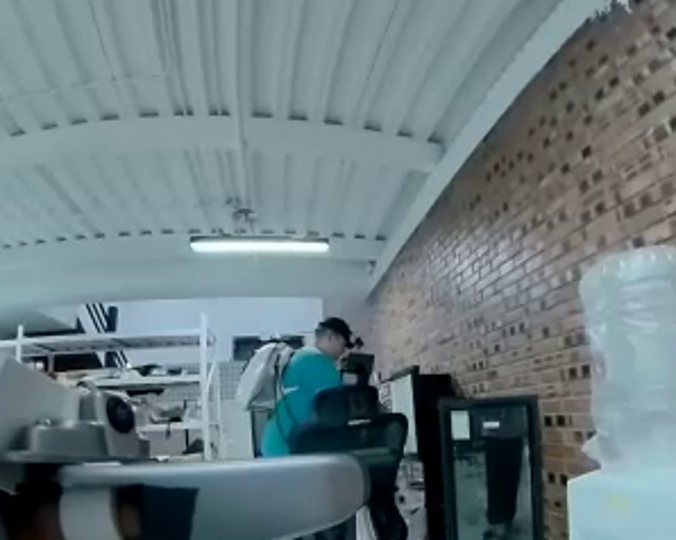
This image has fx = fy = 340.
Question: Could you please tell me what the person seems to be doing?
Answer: The person seems to be standing beside an office chair and looking down at something, though the exact task isn't clear.

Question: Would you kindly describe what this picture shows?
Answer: It shows a workshop-like room with a person in a teal top and dark cap near a black chair, white shelving on the left, a brick wall and a large clear bottle on the right, and a blurry metallic object up close.

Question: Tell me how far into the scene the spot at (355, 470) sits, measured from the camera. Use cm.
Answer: Approx. 10.7 centimetres.

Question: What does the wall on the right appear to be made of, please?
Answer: Brown bricks

